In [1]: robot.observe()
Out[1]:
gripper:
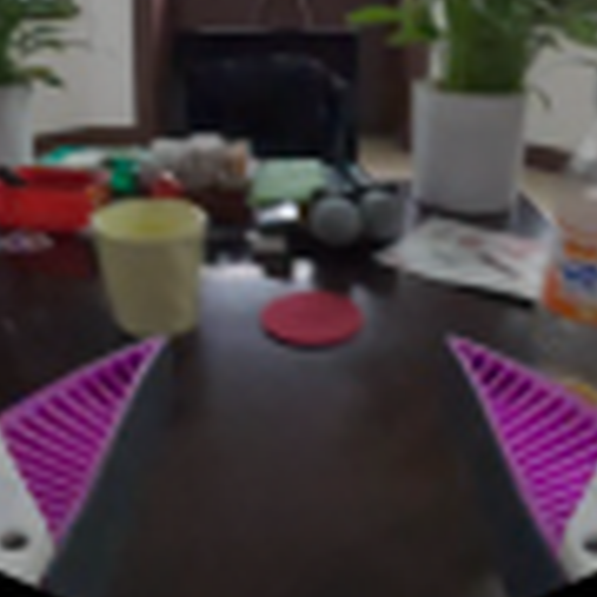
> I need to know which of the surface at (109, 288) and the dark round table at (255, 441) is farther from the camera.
The surface at (109, 288) is further away.
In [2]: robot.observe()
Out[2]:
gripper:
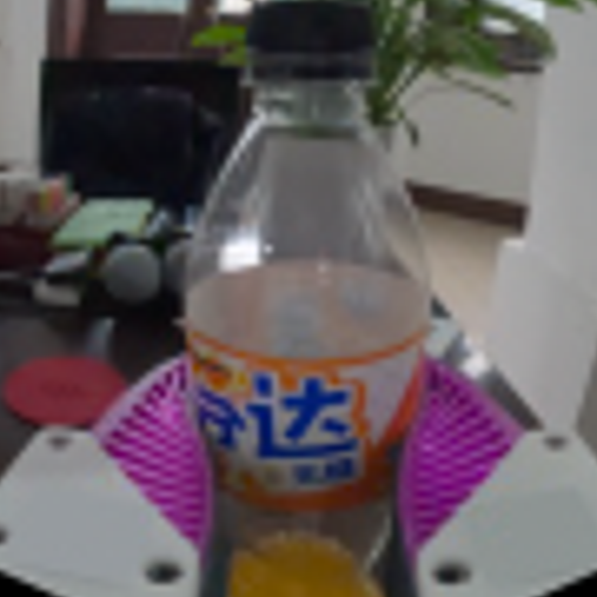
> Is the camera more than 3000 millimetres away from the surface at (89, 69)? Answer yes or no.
no
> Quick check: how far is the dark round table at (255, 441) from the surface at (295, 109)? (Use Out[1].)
Straight line: 908 millimetres.
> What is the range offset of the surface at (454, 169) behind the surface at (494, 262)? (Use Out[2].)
About 570 millimetres.
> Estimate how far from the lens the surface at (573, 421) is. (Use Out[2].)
About 1202 millimetres.
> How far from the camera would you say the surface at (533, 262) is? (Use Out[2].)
About 1385 millimetres from the camera.
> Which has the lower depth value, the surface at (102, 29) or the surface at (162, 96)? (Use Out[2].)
The surface at (162, 96).
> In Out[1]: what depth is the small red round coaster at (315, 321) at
Estimated at 539 millimetres.
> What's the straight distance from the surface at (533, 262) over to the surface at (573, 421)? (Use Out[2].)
The distance is about 427 millimetres.
